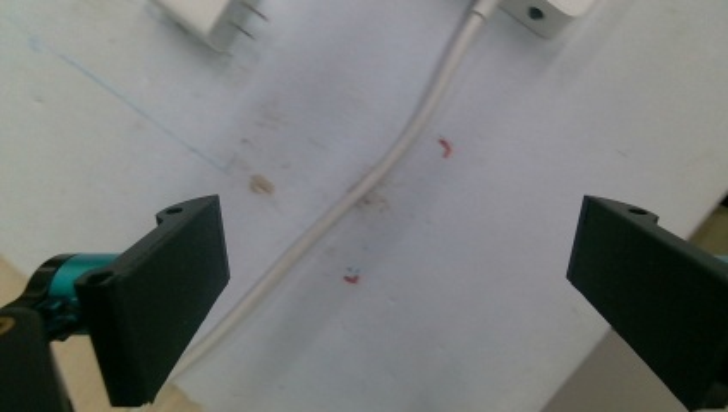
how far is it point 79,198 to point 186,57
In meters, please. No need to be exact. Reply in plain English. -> distance from point 79,198 to point 186,57 is roughly 0.11 meters
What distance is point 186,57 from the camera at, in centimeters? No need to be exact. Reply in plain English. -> Seen from the camera, point 186,57 lies at a depth of 22 centimeters.
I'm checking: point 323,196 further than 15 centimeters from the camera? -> Yes.
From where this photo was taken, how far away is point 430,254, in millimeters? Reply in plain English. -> From the lens, point 430,254 is about 219 millimeters away.
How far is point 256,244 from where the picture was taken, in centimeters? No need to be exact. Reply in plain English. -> Point 256,244 lies at roughly 22 centimeters from the camera.
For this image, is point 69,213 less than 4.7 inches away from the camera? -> No.
